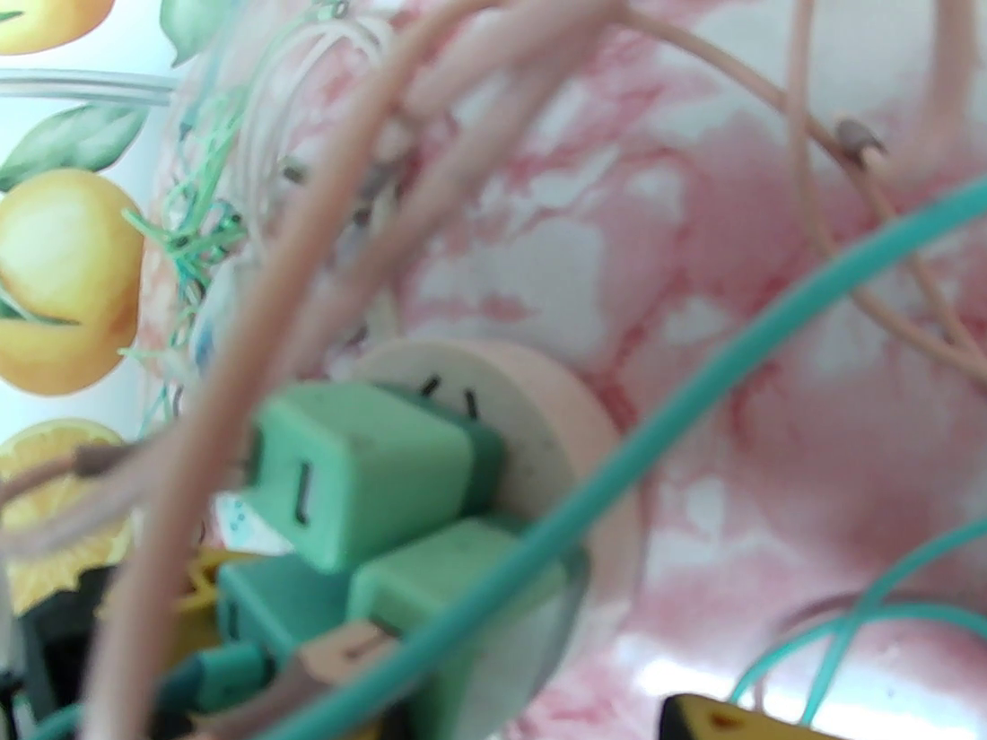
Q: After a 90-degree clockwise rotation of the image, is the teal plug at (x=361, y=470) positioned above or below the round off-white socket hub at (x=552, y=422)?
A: above
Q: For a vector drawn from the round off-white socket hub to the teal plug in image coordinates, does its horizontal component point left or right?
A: left
